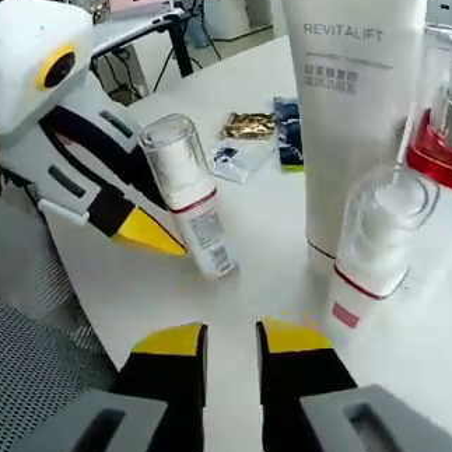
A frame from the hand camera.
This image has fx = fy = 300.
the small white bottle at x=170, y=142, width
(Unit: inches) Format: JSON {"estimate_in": 1.1}
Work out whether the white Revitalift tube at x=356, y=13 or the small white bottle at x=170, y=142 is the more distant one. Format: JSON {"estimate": "small white bottle"}
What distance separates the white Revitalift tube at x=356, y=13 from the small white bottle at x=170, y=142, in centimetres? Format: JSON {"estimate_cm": 9.6}
